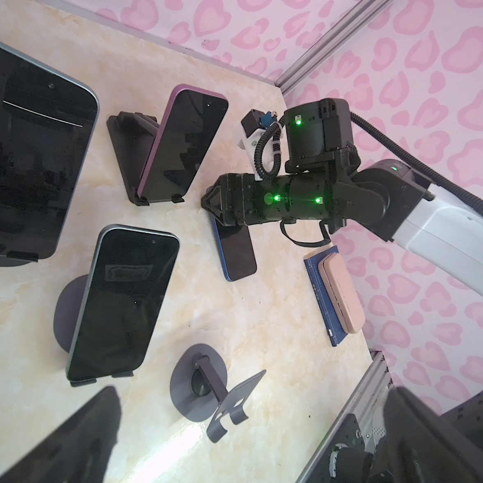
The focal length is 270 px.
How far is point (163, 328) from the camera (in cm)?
34.6
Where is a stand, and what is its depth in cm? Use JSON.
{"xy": [198, 379], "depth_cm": 35.3}
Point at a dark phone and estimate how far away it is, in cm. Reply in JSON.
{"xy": [233, 239], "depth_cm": 45.7}
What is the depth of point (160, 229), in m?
0.378
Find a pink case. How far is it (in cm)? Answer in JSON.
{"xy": [334, 273], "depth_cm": 59.2}
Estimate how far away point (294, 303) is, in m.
0.537
